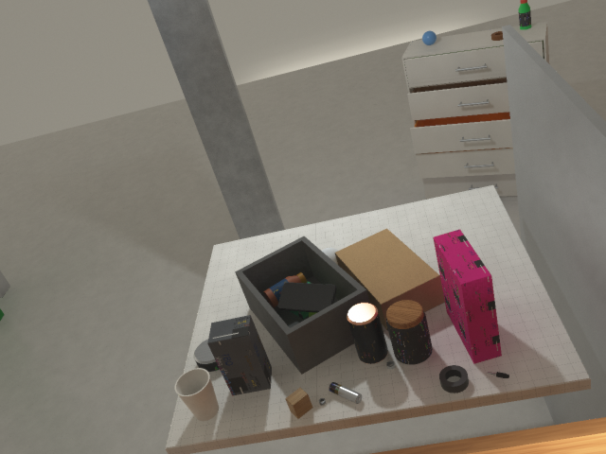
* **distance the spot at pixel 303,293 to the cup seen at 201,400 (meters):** 0.33
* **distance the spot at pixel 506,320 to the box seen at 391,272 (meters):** 0.27
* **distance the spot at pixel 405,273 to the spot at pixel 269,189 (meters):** 1.20
